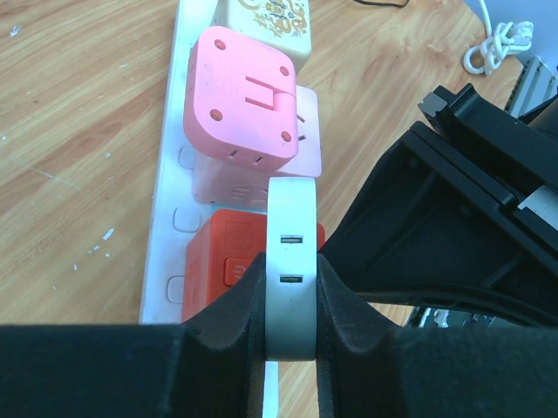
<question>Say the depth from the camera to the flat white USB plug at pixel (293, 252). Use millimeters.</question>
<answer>That's 121 mm.</answer>
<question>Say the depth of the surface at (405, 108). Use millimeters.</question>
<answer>That's 401 mm.</answer>
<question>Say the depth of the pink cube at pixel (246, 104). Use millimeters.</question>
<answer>That's 172 mm.</answer>
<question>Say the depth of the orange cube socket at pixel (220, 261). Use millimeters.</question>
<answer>That's 167 mm.</answer>
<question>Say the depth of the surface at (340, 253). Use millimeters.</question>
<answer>That's 161 mm.</answer>
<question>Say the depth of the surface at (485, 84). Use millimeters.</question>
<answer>That's 488 mm.</answer>
